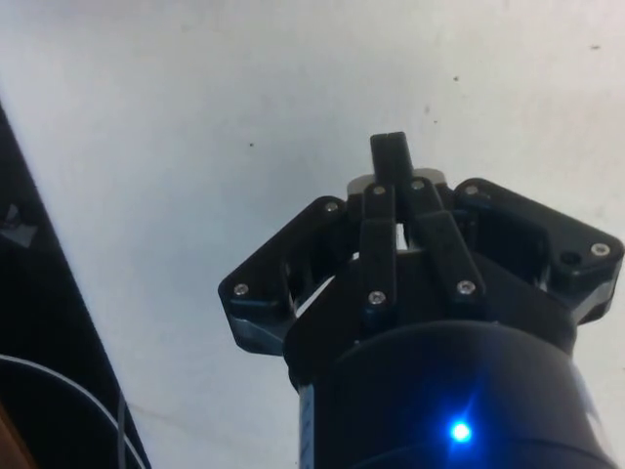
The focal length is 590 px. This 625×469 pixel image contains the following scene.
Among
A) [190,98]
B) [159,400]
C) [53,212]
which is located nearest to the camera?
[190,98]

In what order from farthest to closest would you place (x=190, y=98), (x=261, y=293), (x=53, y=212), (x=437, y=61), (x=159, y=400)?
(x=159, y=400) > (x=53, y=212) > (x=190, y=98) > (x=437, y=61) > (x=261, y=293)

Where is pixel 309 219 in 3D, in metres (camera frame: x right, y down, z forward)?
(-0.002, -0.008, 0.185)

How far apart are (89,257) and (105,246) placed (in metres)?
0.023

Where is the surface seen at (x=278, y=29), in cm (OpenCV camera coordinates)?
(-2.0, -12.3, 34.0)

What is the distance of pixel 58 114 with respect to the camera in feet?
1.317

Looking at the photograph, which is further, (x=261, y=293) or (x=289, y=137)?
(x=289, y=137)

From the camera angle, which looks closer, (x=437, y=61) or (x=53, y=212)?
(x=437, y=61)

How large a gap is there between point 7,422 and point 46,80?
0.537 meters

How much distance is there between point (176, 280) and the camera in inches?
19.06

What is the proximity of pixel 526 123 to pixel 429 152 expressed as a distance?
0.192 ft

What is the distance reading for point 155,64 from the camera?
1.203 feet

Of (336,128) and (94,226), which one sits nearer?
(336,128)

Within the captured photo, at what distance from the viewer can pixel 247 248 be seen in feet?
1.473

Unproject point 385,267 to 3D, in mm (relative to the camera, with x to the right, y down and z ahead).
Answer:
(18, 6, 150)

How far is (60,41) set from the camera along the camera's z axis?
1.206 feet

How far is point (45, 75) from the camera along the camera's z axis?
1.262 ft

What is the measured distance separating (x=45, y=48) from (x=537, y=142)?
0.307 metres

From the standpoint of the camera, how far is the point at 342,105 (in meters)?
0.363

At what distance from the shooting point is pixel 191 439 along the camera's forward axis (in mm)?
629

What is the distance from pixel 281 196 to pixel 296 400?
0.759 ft

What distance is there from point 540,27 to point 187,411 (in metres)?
0.470

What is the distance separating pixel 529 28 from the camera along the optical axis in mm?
318
